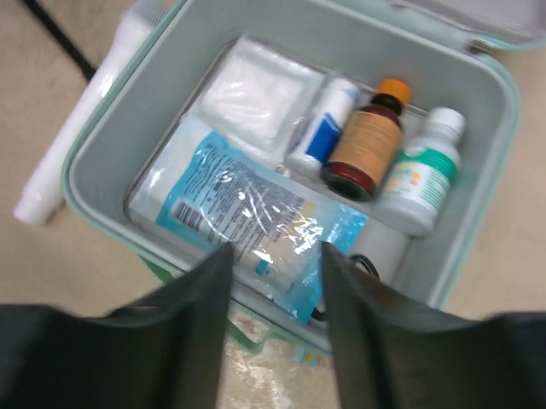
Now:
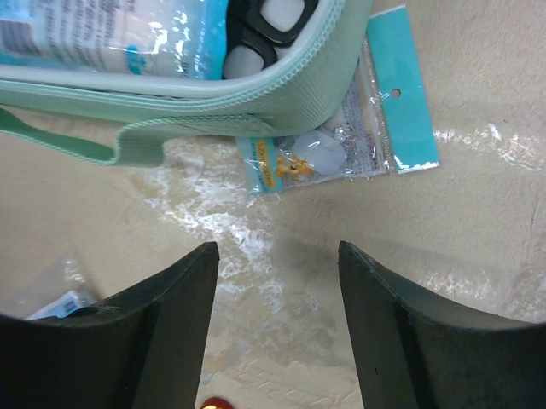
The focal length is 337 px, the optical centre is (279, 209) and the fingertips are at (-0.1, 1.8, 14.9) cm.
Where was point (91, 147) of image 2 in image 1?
[242, 337]
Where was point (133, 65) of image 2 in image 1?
[259, 269]
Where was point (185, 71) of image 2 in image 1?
[291, 289]
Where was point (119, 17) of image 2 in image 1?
[265, 241]
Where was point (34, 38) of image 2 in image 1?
[201, 224]
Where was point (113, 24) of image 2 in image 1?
[259, 242]
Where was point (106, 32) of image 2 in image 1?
[252, 245]
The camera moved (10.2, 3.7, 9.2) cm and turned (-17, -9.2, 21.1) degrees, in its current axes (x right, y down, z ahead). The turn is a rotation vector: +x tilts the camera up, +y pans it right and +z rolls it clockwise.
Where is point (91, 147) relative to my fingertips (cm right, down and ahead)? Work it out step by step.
Match in image 1: (242, 337)
Lens distortion: small
With the camera's turn undone = (242, 337) rotated by (17, 9.2, -21.1) degrees = (324, 228)
Parallax in x = 324 - 91 = 233 px
Pixels from centre = 324 - 279 = 45 px
Depth = (focal length * move right - pixels from centre * move ahead) / parallax = (337 * 10.2 - 45 * 9.2) / 233 = (3437.4 - 414) / 233 = 3023.4 / 233 = 13.0 cm
Right of the camera = (x - centre x) * depth / focal length = (91 - 279) * 13.0 / 337 = -7.3 cm
Down from the camera = (y - centre y) * depth / focal length = (147 - 209) * 13.0 / 337 = -2.4 cm
From the fingertips = (right, down, depth) - fingertips = (-7.3, -2.4, 13.0) - (-0.1, 1.8, 14.9) = (-7.2, -4.2, -1.9) cm
Is that point where the fingertips would close? no
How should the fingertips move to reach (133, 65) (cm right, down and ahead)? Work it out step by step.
Match in image 1: (259, 269)
Lens distortion: small
With the camera's turn undone = (259, 269) rotated by (17, 9.2, -21.1) degrees = (317, 163)
Parallax in x = 317 - 133 = 184 px
Pixels from centre = 317 - 279 = 38 px
Depth = (focal length * move right - pixels from centre * move ahead) / parallax = (337 * 10.2 - 38 * 9.2) / 184 = (3437.4 - 349.6) / 184 = 3087.8 / 184 = 16.8 cm
Right of the camera: about -7.4 cm
Down from the camera: about -7.3 cm
From the fingertips = (right, down, depth) - fingertips = (-7.4, -7.3, 16.8) - (-0.1, 1.8, 14.9) = (-7.3, -9.1, 1.9) cm
Is that point where the fingertips would close? no
